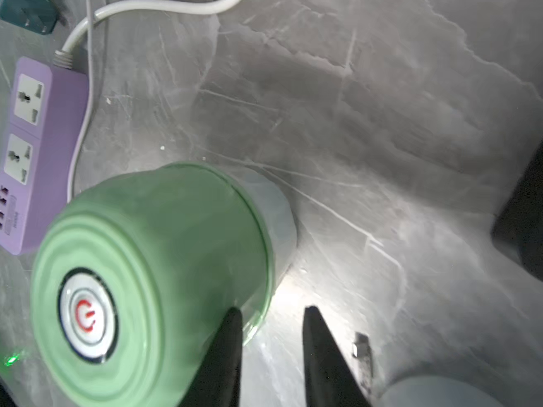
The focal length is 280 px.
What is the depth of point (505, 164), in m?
0.140
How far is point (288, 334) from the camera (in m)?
0.184
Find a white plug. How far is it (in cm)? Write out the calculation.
Pixel: (21, 150)
Edge pixels: (14, 178), (22, 139)
Size in the image = √((22 - 14)² + (178 - 139)²) = 40 px
Actual size ≈ 3.3 cm
Depth = focal length × actual size / size in the image = 280 × 3.3 / 40 = 23.1 cm
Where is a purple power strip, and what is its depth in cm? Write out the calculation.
Pixel: (51, 90)
Edge pixels: (21, 253), (54, 66)
Size in the image = √((54 - 21)² + (253 - 66)²) = 190 px
Actual size ≈ 15.6 cm
Depth = focal length × actual size / size in the image = 280 × 15.6 / 190 = 23.0 cm
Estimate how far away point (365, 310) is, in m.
0.166
